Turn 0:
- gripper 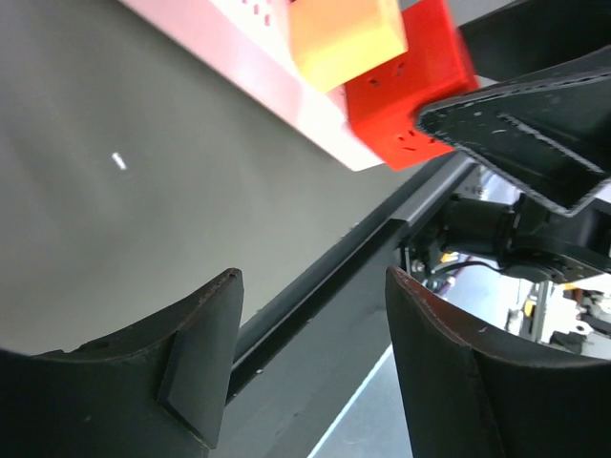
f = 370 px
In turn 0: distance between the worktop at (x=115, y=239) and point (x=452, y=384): 14.3 cm
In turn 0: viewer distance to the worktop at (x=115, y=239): 15.9 cm
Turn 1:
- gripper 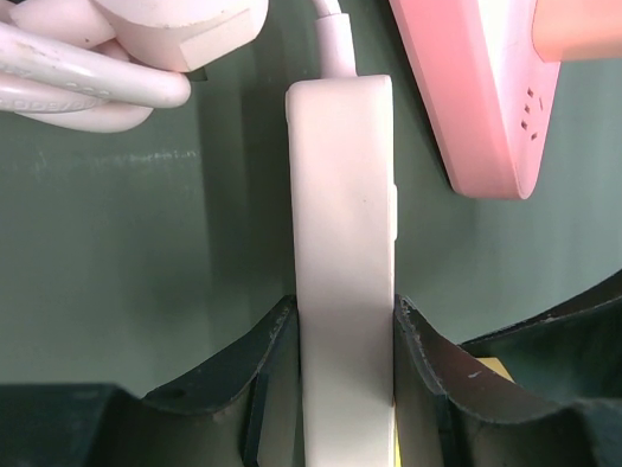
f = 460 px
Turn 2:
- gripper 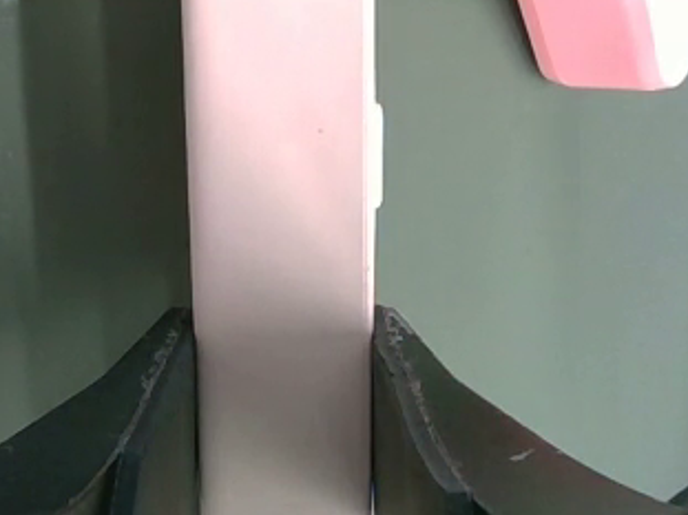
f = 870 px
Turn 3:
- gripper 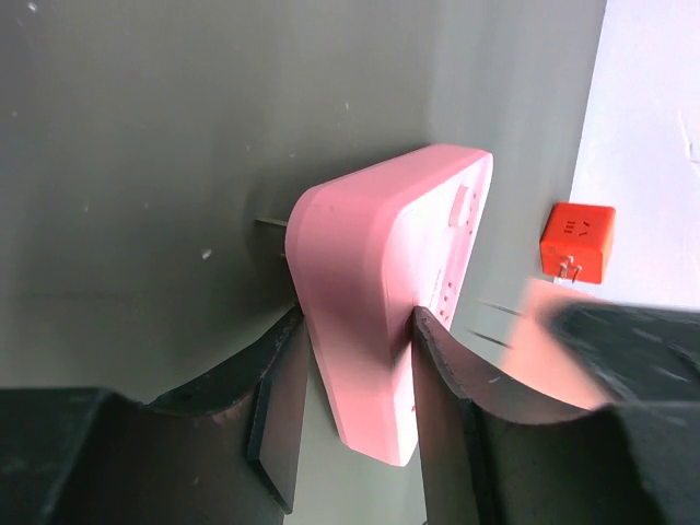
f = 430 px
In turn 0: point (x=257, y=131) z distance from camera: 20.5 cm
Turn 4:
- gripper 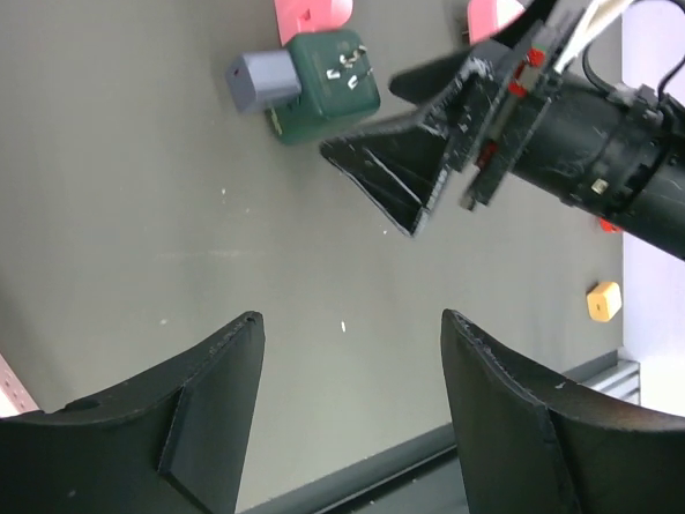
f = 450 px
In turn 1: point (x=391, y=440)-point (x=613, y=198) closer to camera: point (x=391, y=440)
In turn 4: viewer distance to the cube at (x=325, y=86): 27.8 cm
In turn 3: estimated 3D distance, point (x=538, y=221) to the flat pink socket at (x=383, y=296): 35.9 cm
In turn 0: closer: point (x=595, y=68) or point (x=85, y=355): point (x=85, y=355)
